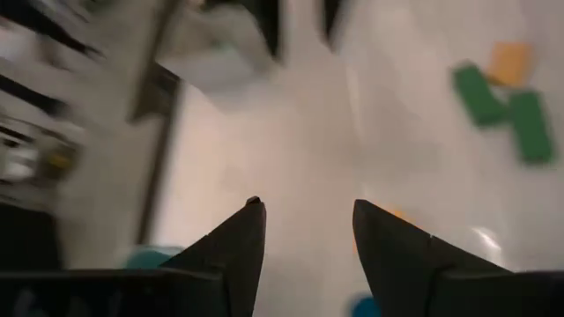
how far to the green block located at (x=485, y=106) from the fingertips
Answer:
27.9 cm.
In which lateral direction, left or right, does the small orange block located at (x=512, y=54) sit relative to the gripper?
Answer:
Right.
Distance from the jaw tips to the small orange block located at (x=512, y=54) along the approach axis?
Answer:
23.2 cm.
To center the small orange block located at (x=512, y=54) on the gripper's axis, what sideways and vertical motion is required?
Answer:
23.6 cm to the right / 6.0 cm up.
